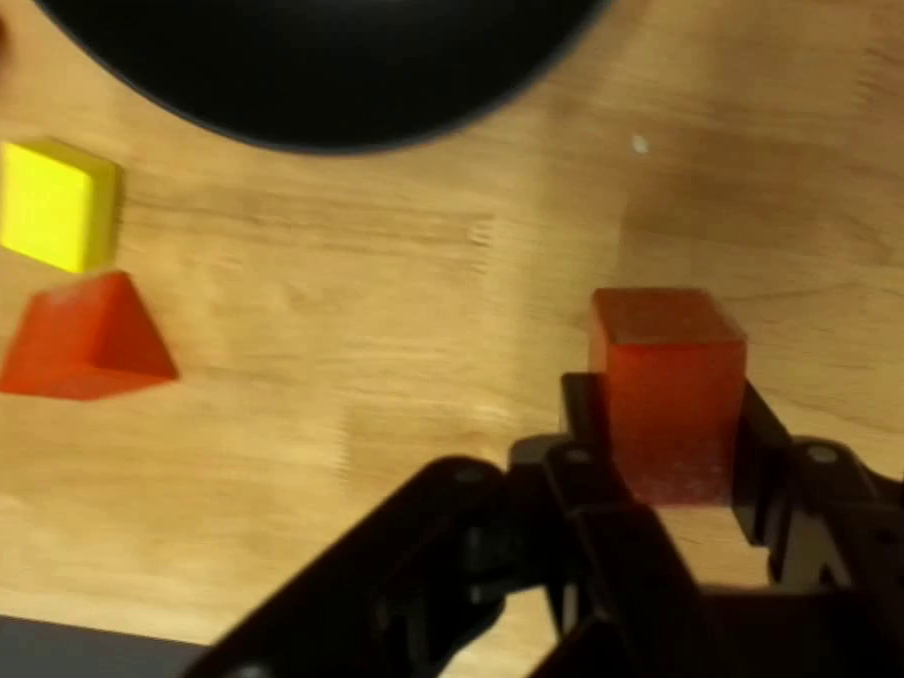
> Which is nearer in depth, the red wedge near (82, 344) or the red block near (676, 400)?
The red block is the nearer one.
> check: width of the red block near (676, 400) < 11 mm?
no
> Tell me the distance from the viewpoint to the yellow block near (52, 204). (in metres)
Roughly 0.245 m from the viewpoint.
